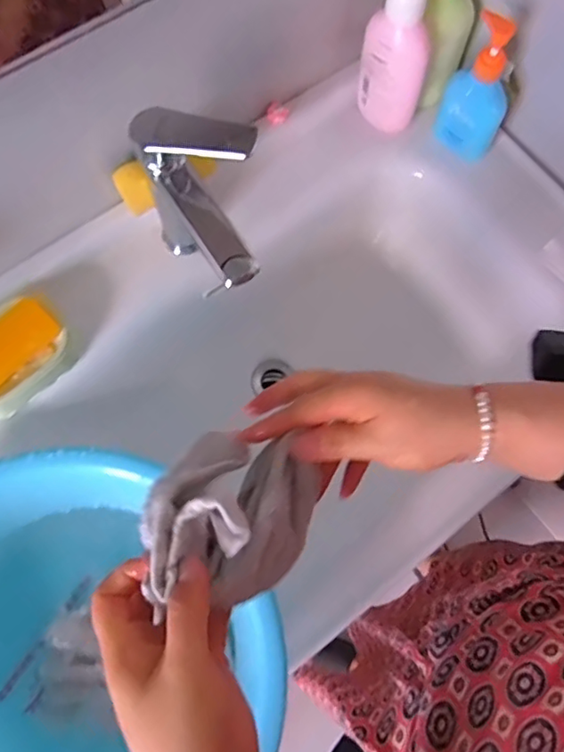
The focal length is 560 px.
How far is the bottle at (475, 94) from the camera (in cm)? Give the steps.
Opposite edges: (511, 17), (453, 153)
True size ≈ 16.7 cm
Apparent size = sqrt((511 - 453)^2 + (153 - 17)^2) = 148 px
Distance from the camera = focal length * true size / apparent size = 560 * 16.7 / 148 = 63.2 cm
